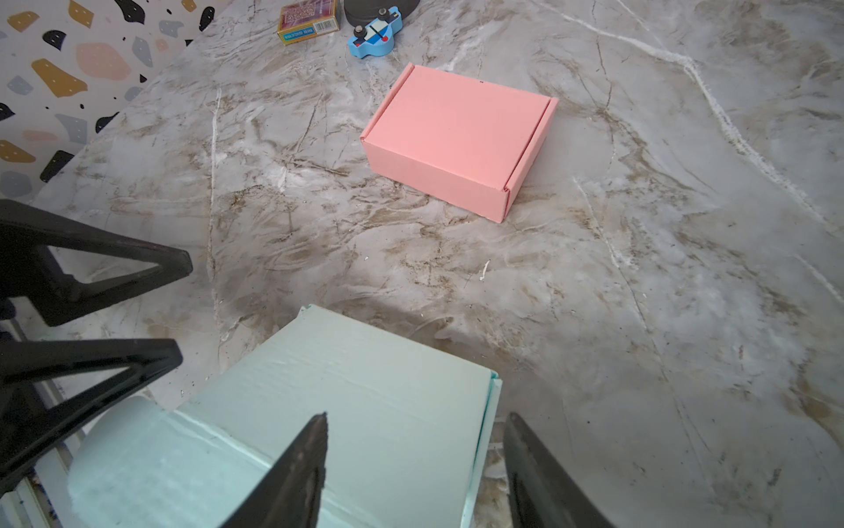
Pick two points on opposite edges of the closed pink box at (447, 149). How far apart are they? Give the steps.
Actual size ≈ 11.1 cm
Edge pixels: (429, 194), (476, 80)
Size in pixels = √((476 − 429)² + (194 − 80)²) = 123 px
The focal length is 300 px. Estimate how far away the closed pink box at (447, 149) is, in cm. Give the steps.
Distance from the camera = focal length × actual size ÷ size in pixels = 300 × 11.1 ÷ 123 = 27.1 cm
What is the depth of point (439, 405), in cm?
16.2
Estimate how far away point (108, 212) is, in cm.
38.4
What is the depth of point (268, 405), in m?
0.151
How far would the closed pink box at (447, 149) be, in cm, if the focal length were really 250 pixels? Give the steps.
Distance from the camera = focal length × actual size ÷ size in pixels = 250 × 11.1 ÷ 123 = 22.6 cm
